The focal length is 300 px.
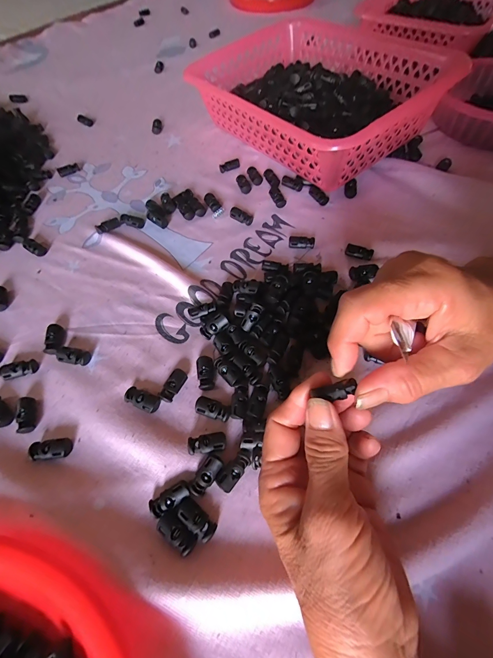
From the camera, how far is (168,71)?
57.4 centimetres

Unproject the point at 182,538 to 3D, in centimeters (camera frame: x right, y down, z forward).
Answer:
(-4.1, 13.5, 19.6)

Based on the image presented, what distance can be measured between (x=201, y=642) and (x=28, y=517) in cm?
13.3

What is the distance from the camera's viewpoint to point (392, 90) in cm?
39.1

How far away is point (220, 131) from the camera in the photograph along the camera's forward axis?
0.458 metres

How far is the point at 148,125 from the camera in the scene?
47.1cm

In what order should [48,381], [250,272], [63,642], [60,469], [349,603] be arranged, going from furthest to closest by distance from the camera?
[250,272] → [48,381] → [60,469] → [63,642] → [349,603]

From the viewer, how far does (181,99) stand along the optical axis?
51.7cm

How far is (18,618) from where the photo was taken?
0.181 metres

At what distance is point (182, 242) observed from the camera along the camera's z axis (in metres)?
0.345

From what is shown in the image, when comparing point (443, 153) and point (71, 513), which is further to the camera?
point (443, 153)

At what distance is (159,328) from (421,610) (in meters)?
0.271

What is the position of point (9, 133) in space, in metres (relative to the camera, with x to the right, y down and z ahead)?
(-0.334, -0.276, 0.430)

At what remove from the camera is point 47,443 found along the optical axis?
0.756ft

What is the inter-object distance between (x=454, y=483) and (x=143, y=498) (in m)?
0.217

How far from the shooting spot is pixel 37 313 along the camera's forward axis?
0.301 m

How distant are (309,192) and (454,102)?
0.220m

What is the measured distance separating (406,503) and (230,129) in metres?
0.477

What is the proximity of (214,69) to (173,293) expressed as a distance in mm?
355

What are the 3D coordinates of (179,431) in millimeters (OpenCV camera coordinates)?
(-52, 80, 237)

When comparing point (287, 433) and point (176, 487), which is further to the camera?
point (176, 487)

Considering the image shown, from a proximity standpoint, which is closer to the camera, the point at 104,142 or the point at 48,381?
the point at 48,381

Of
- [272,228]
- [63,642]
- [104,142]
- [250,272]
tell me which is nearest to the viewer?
[63,642]
